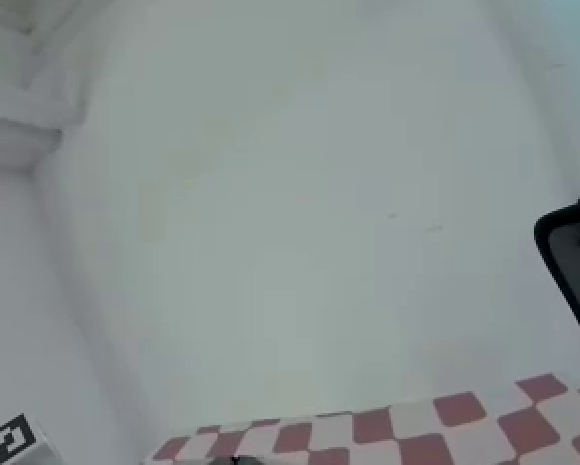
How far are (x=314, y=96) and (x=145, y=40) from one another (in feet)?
2.558

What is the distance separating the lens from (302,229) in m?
1.016

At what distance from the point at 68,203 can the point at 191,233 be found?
0.739m

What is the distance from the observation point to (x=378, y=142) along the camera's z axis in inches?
37.84

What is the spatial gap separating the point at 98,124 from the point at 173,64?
443 mm

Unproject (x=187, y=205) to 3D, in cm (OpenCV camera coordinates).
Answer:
(-38.0, -11.1, 110.7)

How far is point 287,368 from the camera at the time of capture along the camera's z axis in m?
1.033

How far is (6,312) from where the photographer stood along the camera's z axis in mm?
945

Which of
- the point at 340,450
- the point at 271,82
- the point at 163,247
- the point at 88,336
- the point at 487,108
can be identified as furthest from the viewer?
the point at 88,336

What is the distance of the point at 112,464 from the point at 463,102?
2.147m

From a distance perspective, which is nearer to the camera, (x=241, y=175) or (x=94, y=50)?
(x=241, y=175)

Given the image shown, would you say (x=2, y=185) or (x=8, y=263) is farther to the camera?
(x=2, y=185)

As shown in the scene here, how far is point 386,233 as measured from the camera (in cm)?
96.0

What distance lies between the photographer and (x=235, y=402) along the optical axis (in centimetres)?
108.3

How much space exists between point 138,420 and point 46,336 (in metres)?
0.642

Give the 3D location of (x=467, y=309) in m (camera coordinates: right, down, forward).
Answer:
(0.577, 0.219, 0.903)

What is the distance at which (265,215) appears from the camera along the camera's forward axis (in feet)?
3.420

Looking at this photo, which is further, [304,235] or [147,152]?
[147,152]

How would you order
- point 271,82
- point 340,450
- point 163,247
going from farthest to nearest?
point 163,247 → point 271,82 → point 340,450

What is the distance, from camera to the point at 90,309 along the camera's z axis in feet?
4.089

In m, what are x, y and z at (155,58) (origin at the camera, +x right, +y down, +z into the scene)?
(-0.512, -0.740, 1.129)

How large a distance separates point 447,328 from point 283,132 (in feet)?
2.736

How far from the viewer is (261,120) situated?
1.039 meters
